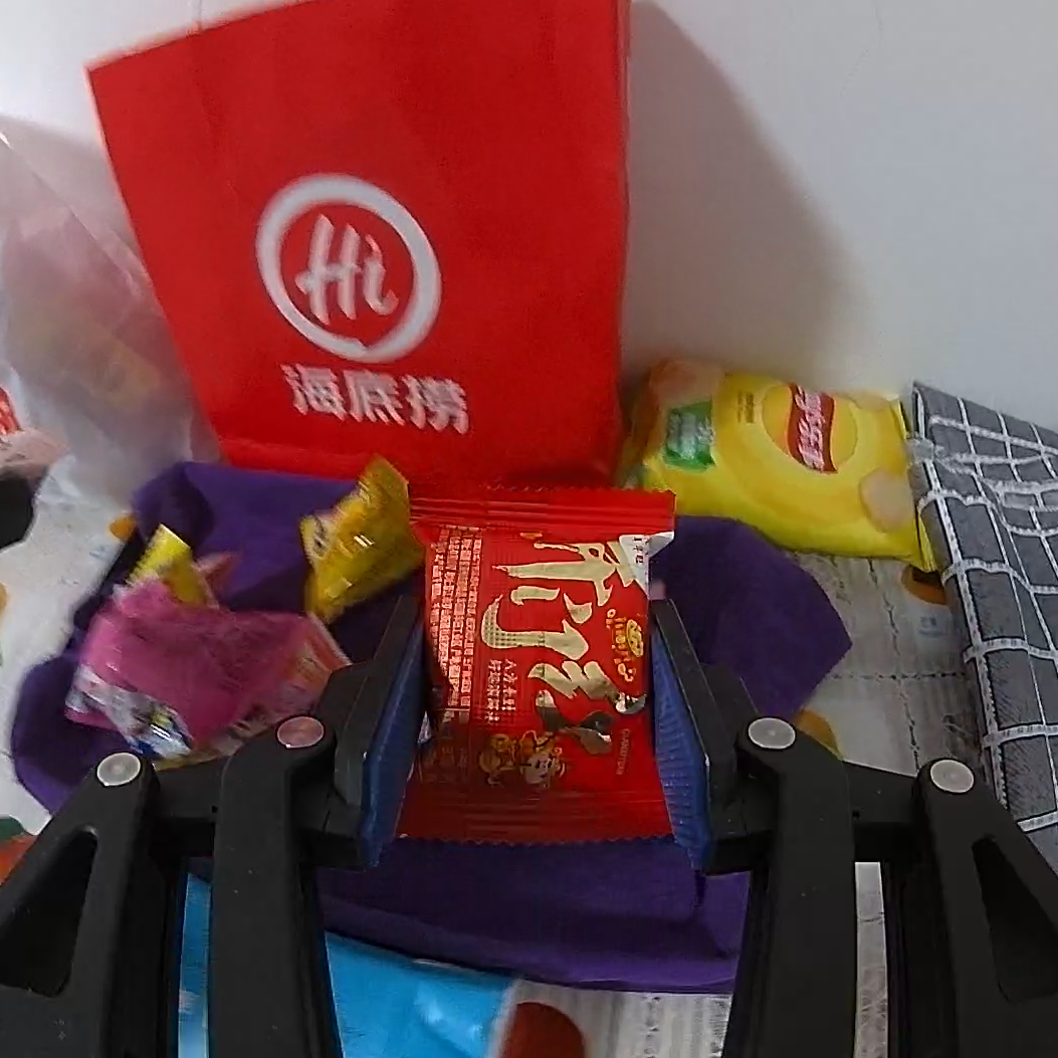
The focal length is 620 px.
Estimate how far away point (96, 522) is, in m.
0.342
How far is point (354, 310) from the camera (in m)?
0.249
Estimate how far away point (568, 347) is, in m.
0.243
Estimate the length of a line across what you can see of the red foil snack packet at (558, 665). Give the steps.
True span ≈ 3.6 cm
Edge pixels: (430, 664), (648, 666)
Span in pixels = √((648 − 430)² + (666 − 664)²) = 218 px
